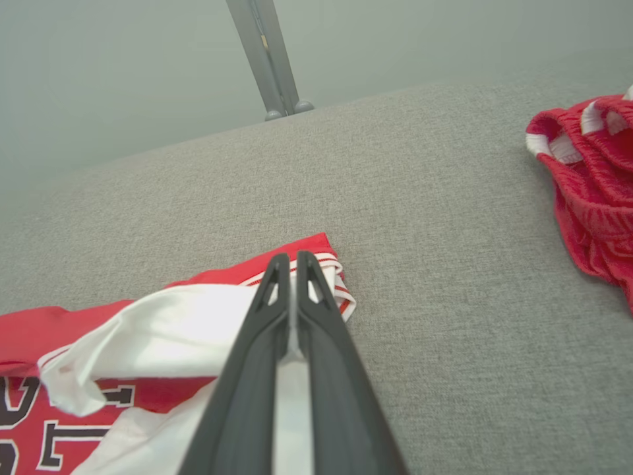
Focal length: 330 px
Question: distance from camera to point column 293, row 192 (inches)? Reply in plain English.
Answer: The z-distance from the camera to point column 293, row 192 is 10.7 inches.

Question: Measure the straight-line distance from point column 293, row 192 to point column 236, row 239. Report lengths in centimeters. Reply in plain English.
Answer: Point column 293, row 192 and point column 236, row 239 are 6.2 centimeters apart.

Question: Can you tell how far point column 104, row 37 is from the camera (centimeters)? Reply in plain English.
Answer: Point column 104, row 37 appears at a camera distance of 56.4 centimeters.

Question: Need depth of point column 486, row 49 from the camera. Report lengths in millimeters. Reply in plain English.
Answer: Relative to the camera, point column 486, row 49 sits at a depth of 620 millimeters.

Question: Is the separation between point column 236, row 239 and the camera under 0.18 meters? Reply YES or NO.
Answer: NO

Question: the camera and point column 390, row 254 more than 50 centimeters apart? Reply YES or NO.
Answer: NO

